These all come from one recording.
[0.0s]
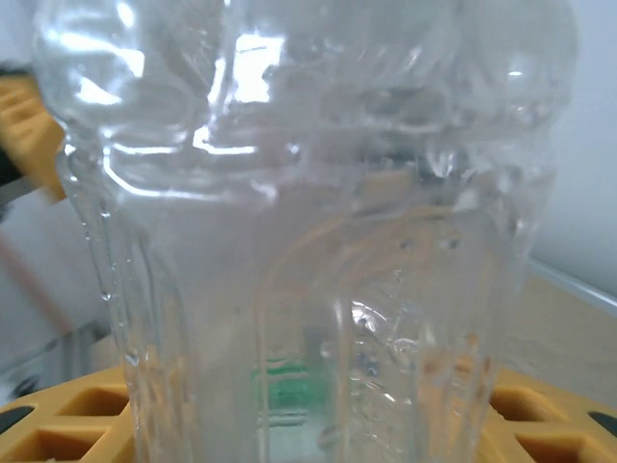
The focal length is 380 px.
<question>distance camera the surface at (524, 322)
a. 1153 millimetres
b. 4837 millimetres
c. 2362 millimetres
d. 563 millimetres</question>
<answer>d</answer>
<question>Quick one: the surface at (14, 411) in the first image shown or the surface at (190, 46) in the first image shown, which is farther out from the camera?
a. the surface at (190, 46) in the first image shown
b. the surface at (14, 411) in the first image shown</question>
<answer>a</answer>
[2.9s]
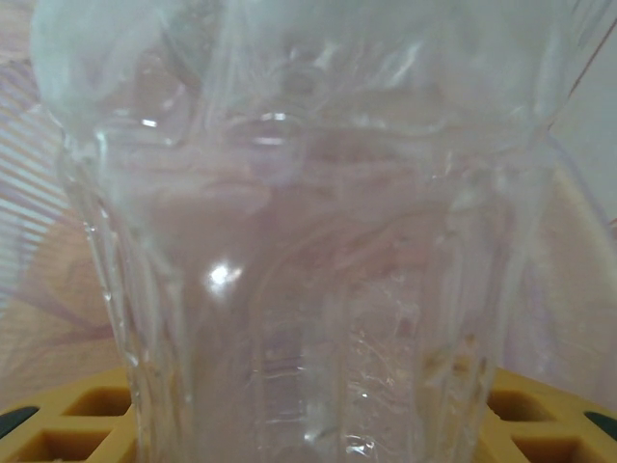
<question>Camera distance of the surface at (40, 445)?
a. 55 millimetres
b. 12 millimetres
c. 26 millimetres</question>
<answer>a</answer>
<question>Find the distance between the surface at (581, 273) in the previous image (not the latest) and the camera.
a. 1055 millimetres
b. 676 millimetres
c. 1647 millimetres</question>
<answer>b</answer>
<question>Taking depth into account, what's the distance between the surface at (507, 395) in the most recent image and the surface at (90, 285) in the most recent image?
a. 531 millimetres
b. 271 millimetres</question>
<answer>b</answer>
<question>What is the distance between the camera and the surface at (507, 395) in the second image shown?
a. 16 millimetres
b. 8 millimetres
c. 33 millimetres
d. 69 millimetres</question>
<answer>d</answer>
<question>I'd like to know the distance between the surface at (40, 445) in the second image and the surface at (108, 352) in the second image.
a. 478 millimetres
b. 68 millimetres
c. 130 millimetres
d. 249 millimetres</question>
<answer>d</answer>
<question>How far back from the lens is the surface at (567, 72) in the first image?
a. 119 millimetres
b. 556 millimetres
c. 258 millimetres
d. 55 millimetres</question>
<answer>b</answer>
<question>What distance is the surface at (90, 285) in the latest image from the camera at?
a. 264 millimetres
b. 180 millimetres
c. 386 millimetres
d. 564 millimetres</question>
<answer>a</answer>
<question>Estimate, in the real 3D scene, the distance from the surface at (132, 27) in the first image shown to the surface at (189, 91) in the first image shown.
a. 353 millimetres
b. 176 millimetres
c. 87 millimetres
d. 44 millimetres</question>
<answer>d</answer>
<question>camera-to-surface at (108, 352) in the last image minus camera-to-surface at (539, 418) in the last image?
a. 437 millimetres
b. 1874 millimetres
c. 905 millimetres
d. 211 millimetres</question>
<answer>d</answer>
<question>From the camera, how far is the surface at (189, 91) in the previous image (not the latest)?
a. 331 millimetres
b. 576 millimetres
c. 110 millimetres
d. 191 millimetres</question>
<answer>d</answer>
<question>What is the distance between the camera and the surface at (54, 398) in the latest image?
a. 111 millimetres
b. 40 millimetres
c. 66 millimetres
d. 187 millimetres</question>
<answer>c</answer>
